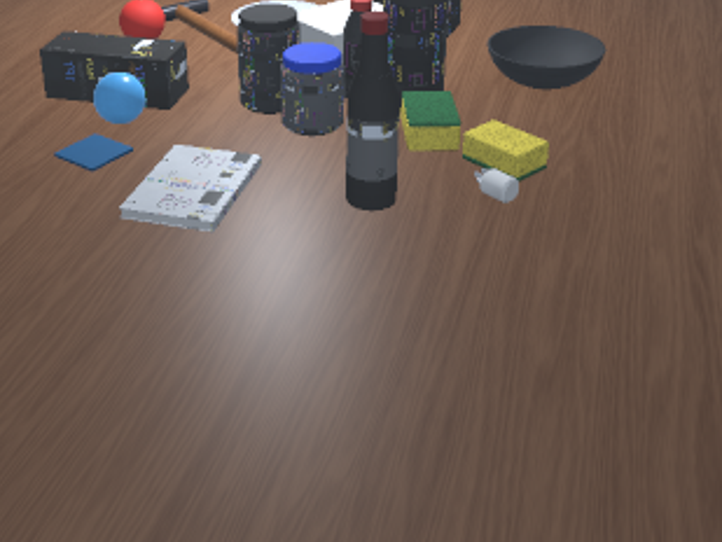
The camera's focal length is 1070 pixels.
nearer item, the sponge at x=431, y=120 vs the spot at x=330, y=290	the spot at x=330, y=290
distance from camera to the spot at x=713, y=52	169 cm
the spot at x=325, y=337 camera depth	106 cm
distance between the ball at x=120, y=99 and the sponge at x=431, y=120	42 cm
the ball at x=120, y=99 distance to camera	141 cm
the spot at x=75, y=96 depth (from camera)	152 cm
